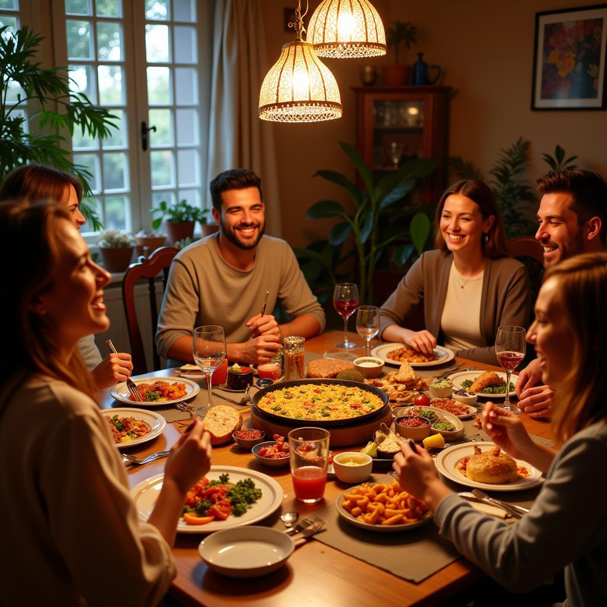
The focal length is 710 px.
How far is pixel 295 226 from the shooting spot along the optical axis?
5.42m

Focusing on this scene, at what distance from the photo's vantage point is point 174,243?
454cm

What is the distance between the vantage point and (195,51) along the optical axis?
4.71 metres

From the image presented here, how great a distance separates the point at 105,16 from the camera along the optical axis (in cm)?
422

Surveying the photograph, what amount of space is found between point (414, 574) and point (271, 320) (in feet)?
4.53

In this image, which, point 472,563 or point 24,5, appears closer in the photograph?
point 472,563

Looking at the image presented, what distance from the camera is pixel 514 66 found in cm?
504

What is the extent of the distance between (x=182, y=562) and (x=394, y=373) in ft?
3.66

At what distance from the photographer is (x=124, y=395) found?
2195 millimetres

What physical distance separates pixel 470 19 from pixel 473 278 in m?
2.98

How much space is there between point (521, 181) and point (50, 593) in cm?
461

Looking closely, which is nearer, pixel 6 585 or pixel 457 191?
pixel 6 585

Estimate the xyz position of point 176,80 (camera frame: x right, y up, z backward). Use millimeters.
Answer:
(-832, 1463, -4656)

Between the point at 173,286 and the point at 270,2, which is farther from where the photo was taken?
the point at 270,2

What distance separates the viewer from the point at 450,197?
3.00 m

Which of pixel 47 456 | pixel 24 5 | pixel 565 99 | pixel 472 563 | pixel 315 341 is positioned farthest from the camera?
pixel 565 99

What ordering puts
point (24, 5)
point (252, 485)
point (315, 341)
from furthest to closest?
point (24, 5), point (315, 341), point (252, 485)

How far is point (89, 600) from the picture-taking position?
110 cm

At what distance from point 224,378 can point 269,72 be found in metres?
0.96

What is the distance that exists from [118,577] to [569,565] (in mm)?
825

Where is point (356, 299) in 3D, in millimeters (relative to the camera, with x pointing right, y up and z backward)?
(191, 16, -2551)

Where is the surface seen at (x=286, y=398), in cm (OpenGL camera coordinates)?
(-5, -27, -202)

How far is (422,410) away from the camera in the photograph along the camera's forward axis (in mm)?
2002
